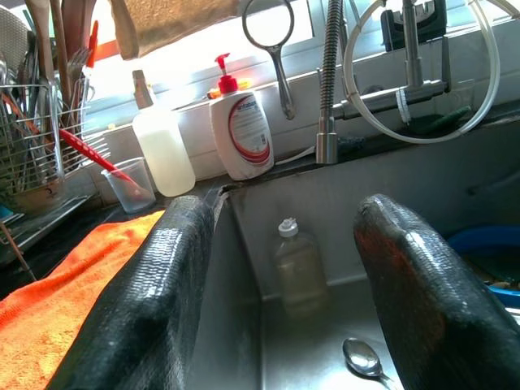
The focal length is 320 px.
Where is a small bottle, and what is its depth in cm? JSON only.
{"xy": [300, 267], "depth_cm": 49.8}
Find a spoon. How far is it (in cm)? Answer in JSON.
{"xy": [364, 359], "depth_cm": 42.2}
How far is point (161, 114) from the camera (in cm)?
51.1
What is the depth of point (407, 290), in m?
0.068
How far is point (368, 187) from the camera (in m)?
0.517
